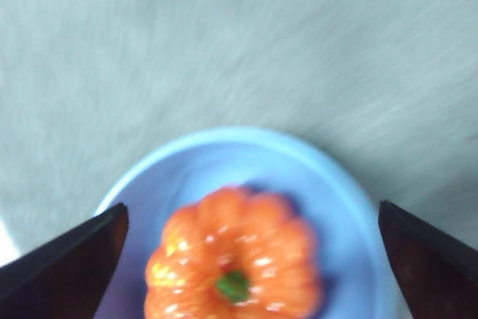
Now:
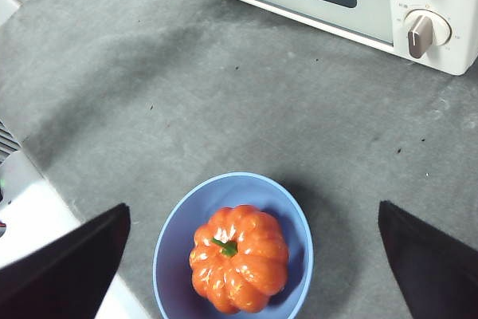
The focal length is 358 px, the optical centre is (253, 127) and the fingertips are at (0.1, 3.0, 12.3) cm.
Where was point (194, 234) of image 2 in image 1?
[163, 231]
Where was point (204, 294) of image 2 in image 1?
out of view
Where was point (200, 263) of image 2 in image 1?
[170, 293]
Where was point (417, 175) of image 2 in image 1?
out of view
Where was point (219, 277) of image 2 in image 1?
out of view
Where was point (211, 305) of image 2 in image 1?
out of view
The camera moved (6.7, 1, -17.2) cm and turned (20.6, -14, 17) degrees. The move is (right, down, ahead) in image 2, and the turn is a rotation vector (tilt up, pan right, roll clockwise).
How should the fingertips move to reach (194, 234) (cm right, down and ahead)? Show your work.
Match in image 1: (163, 231)
Lens distortion: small
With the camera's turn undone = (163, 231) rotated by (-20.6, 14, -17) degrees = (305, 403)
Shift in y = 403 - 234 = 169 px
Pixels from centre = 403 - 127 = 276 px
Depth = (focal length * move down - pixels from centre * move ahead) / shift = (358 * 1 - 276 * (-17.2)) / 169 = (358 - (-4747.2)) / 169 = 5105.2 / 169 = 30.2 cm
Right of the camera = (x - centre x) * depth / focal length = (194 - 253) * 30.2 / 358 = -5.0 cm
Down from the camera = (y - centre y) * depth / focal length = (234 - 127) * 30.2 / 358 = 9.0 cm
From the fingertips = (right, down, depth) - fingertips = (-5.0, 9.0, 30.2) - (0.1, 3.0, 12.3) = (-5.1, 6.0, 17.9) cm
Would the fingertips close on that exact spot? no
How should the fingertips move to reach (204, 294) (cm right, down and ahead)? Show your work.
Match in image 1: out of view, so can't triangulate
Depth by eye ~ 28.1 cm
Right of the camera = (x - centre x) * depth / focal length = (204 - 253) * 28.1 / 358 = -3.8 cm
Down from the camera = (y - centre y) * depth / focal length = (294 - 127) * 28.1 / 358 = 13.1 cm
From the fingertips = (right, down, depth) - fingertips = (-3.8, 13.1, 28.1) - (0.1, 3.0, 12.3) = (-3.9, 10.1, 15.8) cm
Would the fingertips close on that exact spot? no
